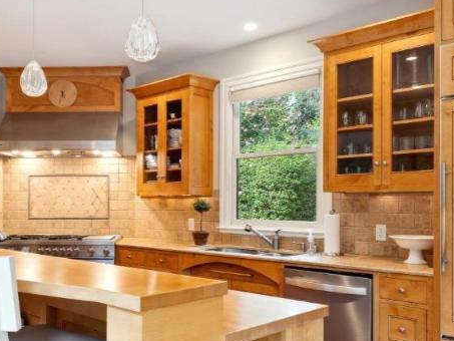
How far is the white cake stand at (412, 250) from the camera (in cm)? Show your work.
Edges: (388, 236), (434, 236)
Actual size ≈ 27.1 cm
Apparent size = 434 - 388 = 46 px
Focal length ≈ 530 px
Depth = focal length * actual size / apparent size = 530 * 27.1 / 46 = 312.2 cm
